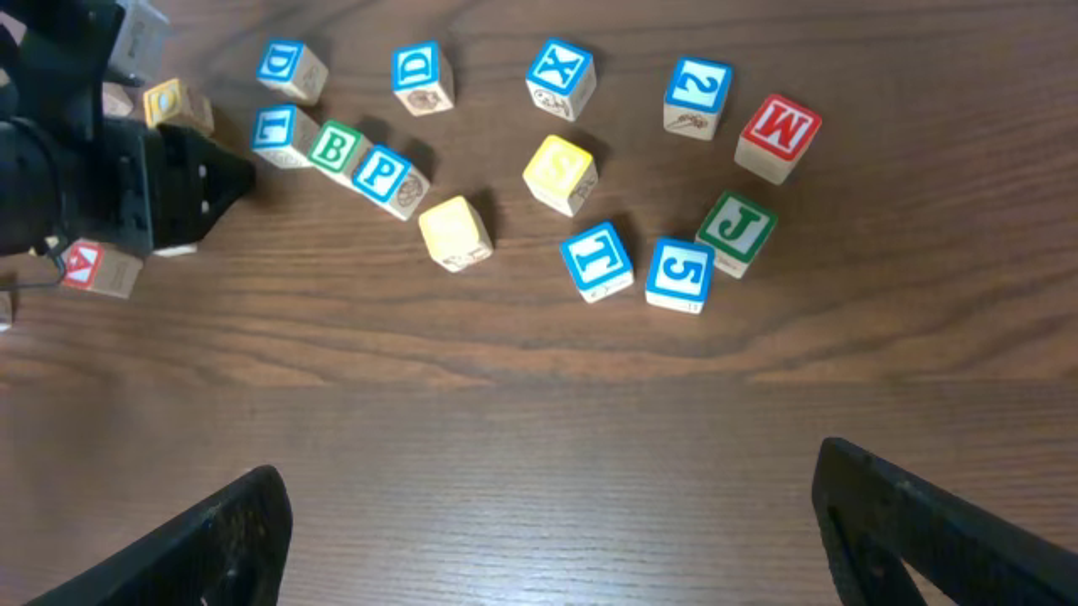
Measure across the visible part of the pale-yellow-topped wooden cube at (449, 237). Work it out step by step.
Actual size ≈ 3.6 cm
Edges: (427, 248), (483, 221)
Size in the image = √((483 - 427)² + (248 - 221)²) = 62 px
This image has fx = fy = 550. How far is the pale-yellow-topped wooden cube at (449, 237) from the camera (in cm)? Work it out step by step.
Distance = focal length · actual size / size in the image = 550 · 3.6 / 62 = 31.9 cm
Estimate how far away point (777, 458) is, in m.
0.277
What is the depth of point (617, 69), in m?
0.342
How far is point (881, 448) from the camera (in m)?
0.268
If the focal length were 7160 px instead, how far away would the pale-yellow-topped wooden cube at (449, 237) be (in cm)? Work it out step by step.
Distance = focal length · actual size / size in the image = 7160 · 3.6 / 62 = 415.7 cm
